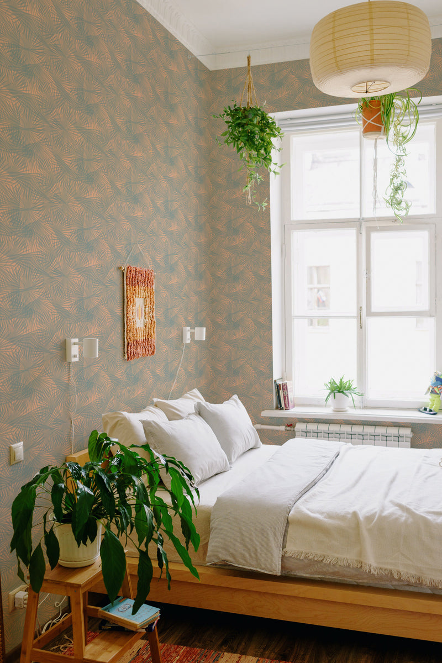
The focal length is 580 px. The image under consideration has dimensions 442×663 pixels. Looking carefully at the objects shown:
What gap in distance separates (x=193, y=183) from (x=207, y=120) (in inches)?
23.9

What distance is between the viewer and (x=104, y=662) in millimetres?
1851

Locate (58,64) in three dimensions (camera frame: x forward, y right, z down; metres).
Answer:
(2.62, -0.74, -1.21)

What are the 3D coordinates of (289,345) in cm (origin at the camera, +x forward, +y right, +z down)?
(471, 56, 12)

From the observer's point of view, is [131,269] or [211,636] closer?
[211,636]

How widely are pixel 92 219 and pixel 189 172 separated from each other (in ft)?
4.67

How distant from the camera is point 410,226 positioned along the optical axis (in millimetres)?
4383

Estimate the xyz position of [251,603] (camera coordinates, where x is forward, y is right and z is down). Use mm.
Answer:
(2463, 129, 1159)

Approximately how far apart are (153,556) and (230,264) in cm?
250

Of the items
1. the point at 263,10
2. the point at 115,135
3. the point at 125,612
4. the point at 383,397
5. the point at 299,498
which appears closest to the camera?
the point at 125,612

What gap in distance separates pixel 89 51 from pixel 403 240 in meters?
2.69

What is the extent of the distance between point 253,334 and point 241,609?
2341 millimetres

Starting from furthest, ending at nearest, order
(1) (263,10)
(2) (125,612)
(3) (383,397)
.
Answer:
1. (3) (383,397)
2. (1) (263,10)
3. (2) (125,612)

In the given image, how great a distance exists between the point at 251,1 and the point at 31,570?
11.6 ft

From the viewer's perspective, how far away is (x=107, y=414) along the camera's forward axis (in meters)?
2.80

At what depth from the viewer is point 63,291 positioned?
8.73ft

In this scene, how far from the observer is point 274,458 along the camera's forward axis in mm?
3094

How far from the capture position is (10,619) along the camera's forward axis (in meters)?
2.32

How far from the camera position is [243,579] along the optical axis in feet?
8.02

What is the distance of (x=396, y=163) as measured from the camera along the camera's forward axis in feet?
13.2

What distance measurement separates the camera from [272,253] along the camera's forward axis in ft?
14.6

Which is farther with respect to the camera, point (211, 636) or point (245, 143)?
point (245, 143)

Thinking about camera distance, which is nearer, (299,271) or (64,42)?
(64,42)
